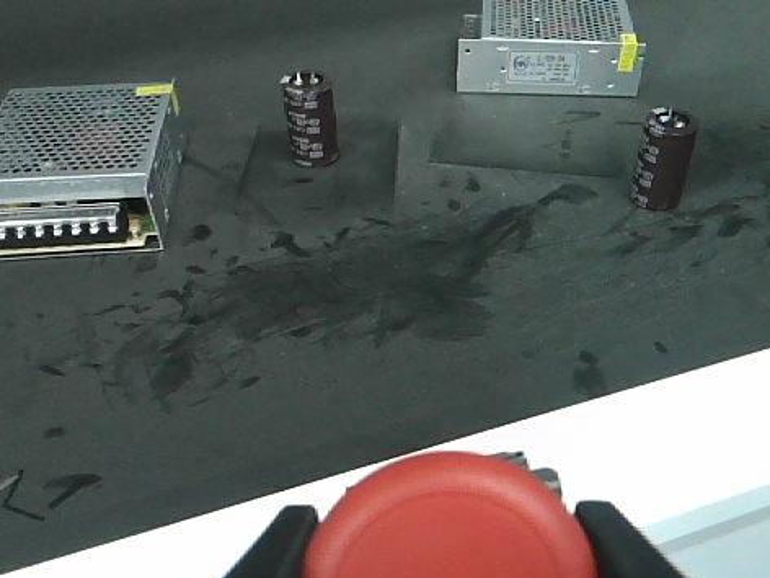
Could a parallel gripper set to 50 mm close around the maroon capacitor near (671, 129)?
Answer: Yes
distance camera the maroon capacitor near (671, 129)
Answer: Depth: 44.8 cm.
